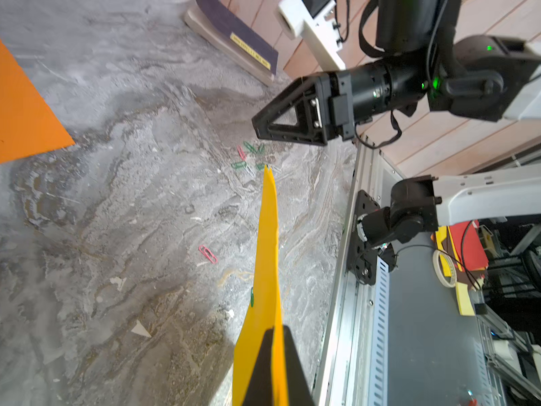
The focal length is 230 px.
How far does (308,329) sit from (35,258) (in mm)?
303

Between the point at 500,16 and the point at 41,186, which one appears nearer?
the point at 41,186

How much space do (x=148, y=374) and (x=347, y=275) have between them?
0.31 meters

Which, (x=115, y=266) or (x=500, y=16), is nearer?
(x=115, y=266)

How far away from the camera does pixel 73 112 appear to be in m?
0.26

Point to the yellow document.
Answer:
(267, 246)

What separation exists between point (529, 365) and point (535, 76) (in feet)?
2.83

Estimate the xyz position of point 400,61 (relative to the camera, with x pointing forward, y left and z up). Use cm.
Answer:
(24.5, -14.1, 14.4)

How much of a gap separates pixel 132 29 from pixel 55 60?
4.76 inches

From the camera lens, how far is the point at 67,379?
0.602 ft

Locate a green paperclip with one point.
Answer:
[252,296]

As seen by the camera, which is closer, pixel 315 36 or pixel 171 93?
pixel 315 36

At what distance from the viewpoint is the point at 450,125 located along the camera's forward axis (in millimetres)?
557

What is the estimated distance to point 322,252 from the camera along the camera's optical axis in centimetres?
38.3

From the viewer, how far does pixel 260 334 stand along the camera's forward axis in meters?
0.11

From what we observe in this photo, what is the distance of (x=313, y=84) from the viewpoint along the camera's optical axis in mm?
235

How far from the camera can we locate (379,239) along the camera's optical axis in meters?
0.42

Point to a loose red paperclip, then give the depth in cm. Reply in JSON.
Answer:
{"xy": [208, 253], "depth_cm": 28.1}

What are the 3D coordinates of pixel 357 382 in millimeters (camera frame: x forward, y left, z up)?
(322, -128, -244)

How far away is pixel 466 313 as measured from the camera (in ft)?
1.84
